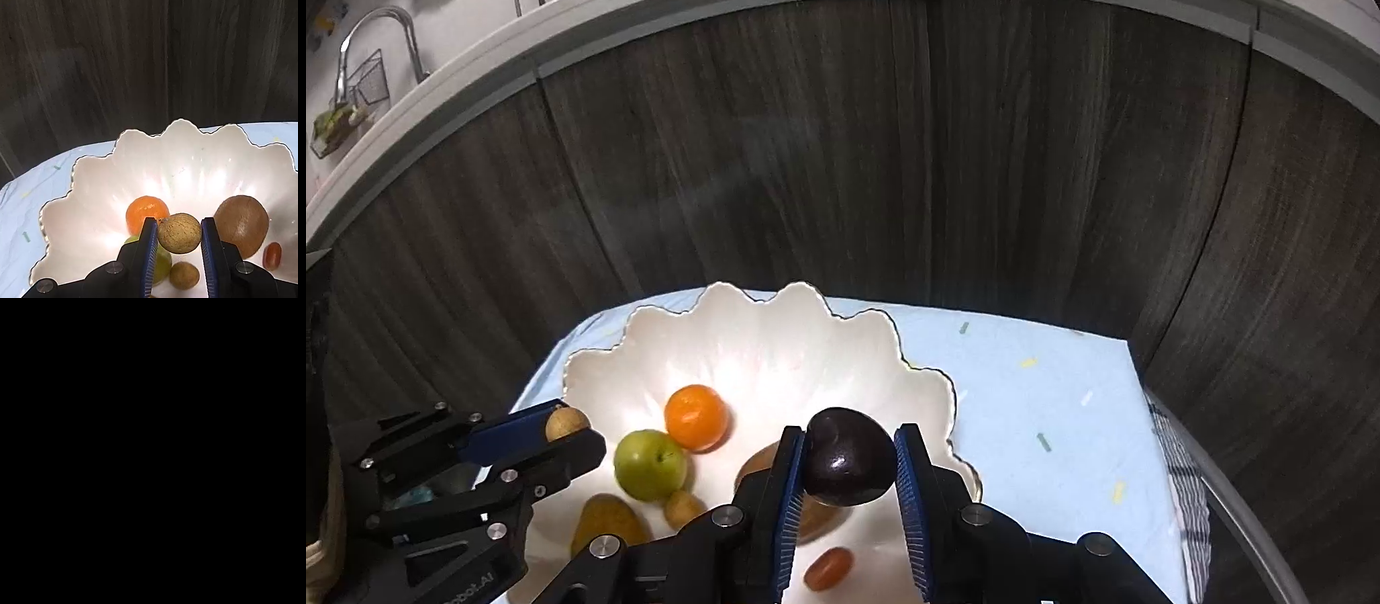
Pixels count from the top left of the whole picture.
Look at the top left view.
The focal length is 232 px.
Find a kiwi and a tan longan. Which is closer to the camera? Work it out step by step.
Kiwi: at (243, 225), depth ~ 19.4 cm
Tan longan: at (179, 238), depth ~ 10.5 cm
Compare the depths: 10.5 < 19.4
Closer to the camera: tan longan
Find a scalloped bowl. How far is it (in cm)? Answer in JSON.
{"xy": [91, 173], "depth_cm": 22.2}
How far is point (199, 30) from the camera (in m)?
0.44
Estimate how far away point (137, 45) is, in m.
0.45
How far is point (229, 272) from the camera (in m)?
0.07
